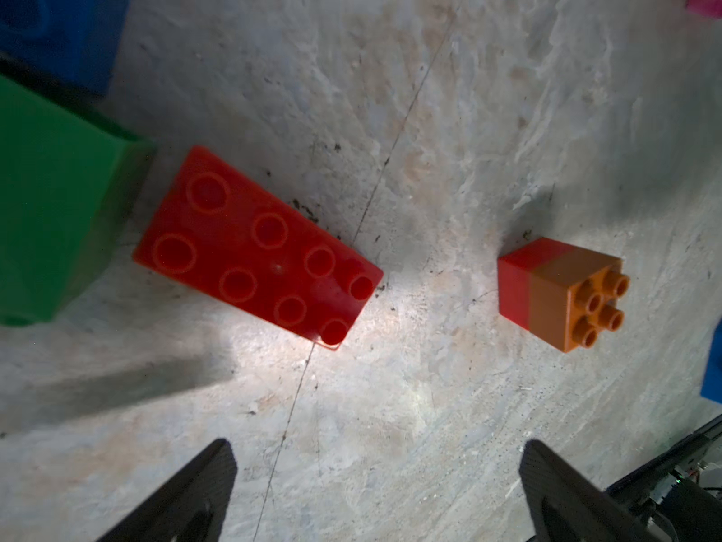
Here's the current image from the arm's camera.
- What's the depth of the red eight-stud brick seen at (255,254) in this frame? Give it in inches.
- approx. 3.5in
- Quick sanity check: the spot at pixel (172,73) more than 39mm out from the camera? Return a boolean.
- true
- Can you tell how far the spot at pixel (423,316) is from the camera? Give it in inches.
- approx. 5.5in
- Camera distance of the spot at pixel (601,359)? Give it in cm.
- approx. 21.5cm
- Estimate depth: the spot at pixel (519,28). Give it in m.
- approx. 0.116m
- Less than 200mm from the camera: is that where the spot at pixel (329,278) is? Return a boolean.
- true
